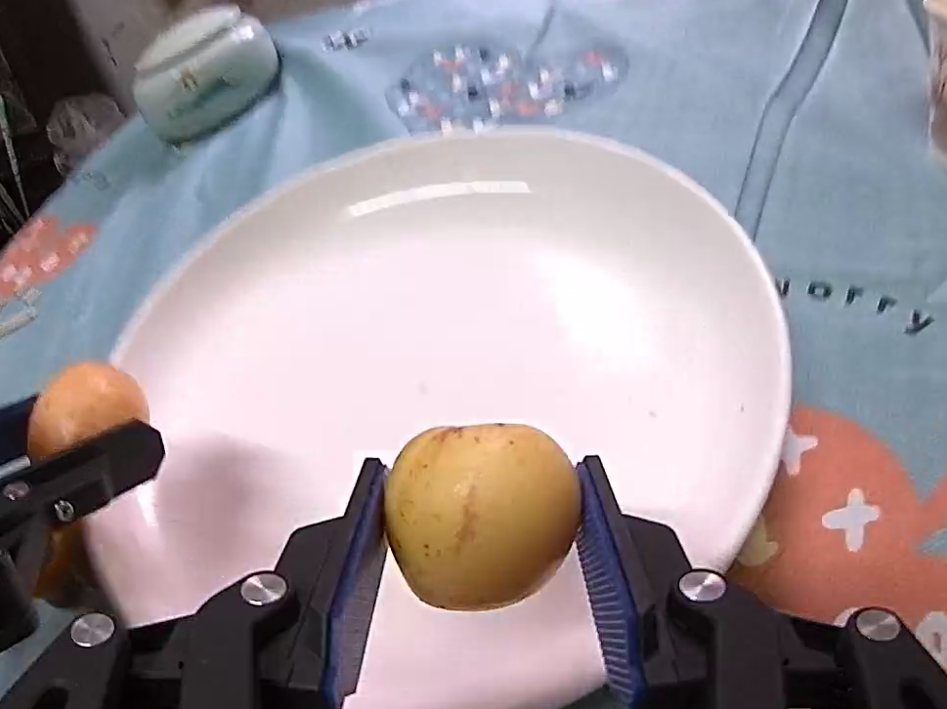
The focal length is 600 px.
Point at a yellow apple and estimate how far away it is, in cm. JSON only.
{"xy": [482, 516], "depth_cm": 9.5}
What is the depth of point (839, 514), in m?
0.151
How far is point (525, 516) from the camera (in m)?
0.096
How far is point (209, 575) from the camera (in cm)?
17.8
